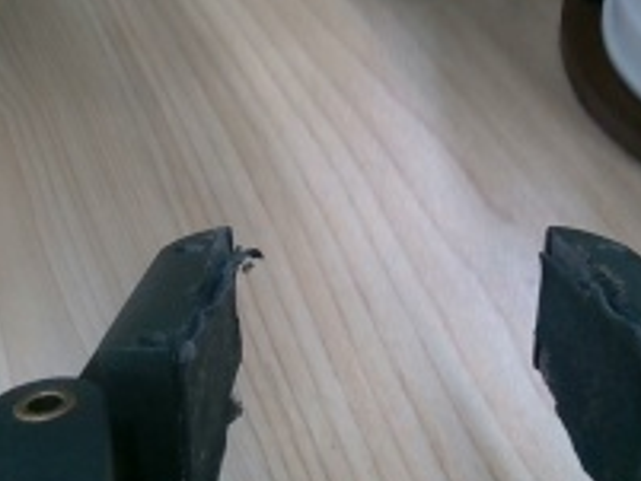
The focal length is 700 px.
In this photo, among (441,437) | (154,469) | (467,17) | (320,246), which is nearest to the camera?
(154,469)

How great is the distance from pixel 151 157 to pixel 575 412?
160mm

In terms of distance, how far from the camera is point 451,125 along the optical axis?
7.70 inches

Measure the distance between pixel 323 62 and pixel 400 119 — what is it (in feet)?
0.112

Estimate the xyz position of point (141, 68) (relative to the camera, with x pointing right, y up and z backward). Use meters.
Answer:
(-0.059, 0.058, -0.233)

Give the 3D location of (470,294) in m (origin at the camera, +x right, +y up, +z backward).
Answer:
(0.038, -0.014, -0.173)

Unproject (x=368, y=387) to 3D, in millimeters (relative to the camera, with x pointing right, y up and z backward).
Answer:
(12, -36, -169)

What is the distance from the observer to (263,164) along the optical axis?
0.673 ft

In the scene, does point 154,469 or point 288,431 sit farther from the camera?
point 288,431

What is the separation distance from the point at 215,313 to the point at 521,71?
148 millimetres

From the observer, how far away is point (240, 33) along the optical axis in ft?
0.754

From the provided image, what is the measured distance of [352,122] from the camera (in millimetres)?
204

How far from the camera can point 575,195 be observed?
7.02 inches

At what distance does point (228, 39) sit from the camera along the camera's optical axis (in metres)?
0.230

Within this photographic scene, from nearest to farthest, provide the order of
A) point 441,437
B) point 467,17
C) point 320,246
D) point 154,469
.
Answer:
point 154,469, point 441,437, point 320,246, point 467,17

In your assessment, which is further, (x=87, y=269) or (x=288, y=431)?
(x=87, y=269)

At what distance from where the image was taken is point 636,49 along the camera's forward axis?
165 mm

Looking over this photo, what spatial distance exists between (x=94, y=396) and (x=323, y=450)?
106 mm

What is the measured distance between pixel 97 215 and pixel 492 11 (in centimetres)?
13.5

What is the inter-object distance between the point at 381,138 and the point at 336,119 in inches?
0.62

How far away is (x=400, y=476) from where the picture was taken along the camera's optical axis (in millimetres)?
159

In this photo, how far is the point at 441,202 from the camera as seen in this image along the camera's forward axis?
0.186 m

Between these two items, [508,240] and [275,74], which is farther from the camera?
[275,74]
